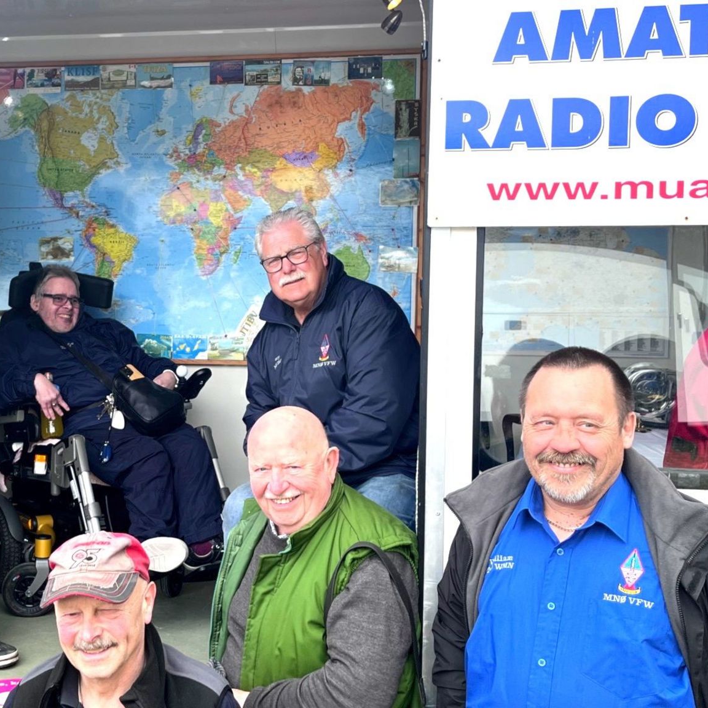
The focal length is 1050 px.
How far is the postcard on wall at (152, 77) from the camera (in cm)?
518.0
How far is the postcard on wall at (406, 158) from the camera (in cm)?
496.1
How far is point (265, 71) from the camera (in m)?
5.066
